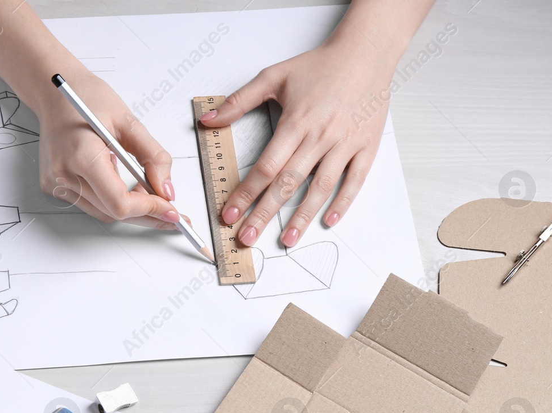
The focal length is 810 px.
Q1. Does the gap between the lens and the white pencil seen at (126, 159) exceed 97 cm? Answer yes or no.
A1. No.

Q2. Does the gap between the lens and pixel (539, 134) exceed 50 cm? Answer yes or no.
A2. Yes.

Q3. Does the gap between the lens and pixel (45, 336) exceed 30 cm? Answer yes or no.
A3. Yes.

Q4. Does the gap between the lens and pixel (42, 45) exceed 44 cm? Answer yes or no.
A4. Yes.

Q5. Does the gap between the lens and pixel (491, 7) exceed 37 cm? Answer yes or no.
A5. Yes.

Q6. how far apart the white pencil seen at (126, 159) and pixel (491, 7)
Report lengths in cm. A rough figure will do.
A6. 43

